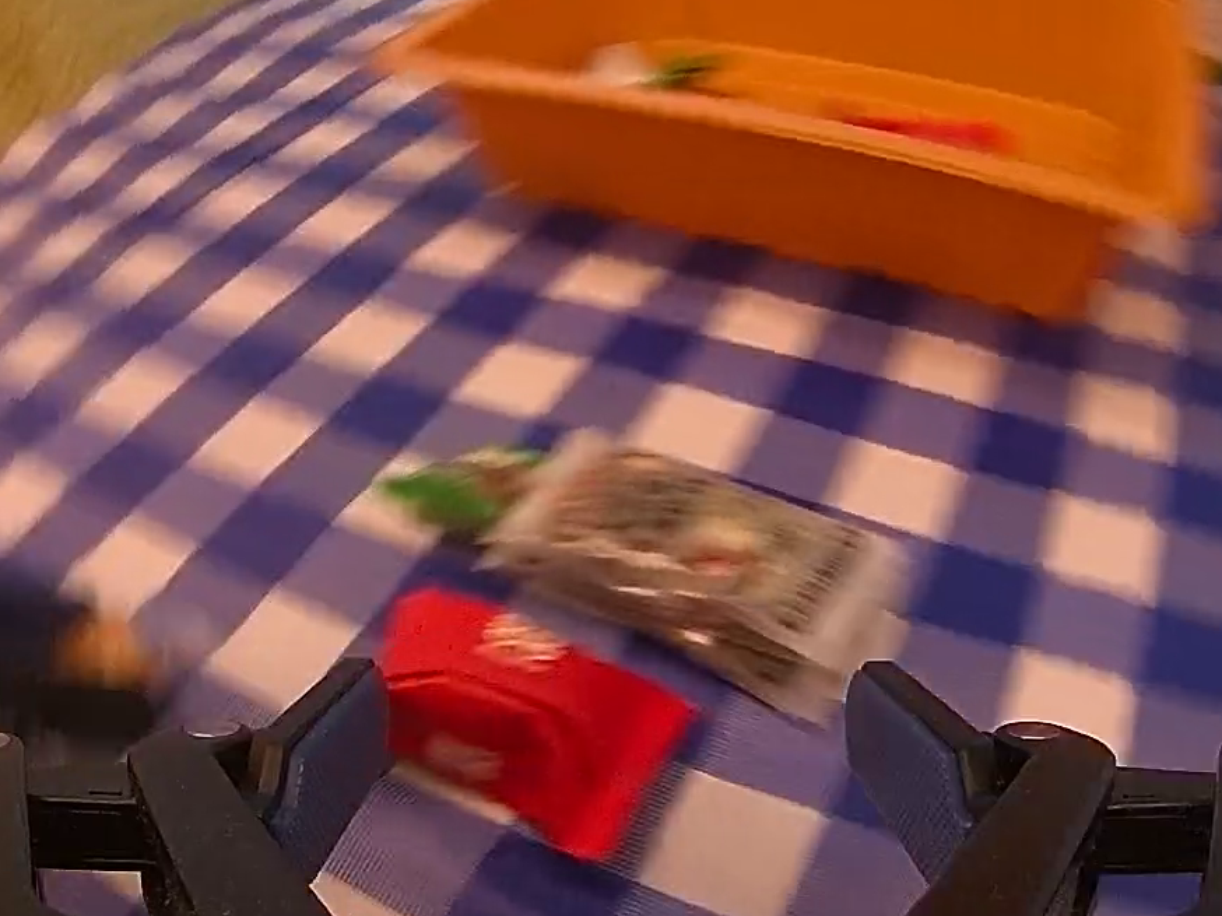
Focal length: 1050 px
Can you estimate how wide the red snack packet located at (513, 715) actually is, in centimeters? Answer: 3.4 centimeters
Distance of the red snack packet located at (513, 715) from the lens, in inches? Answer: 7.4 inches
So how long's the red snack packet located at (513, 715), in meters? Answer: 0.059 meters
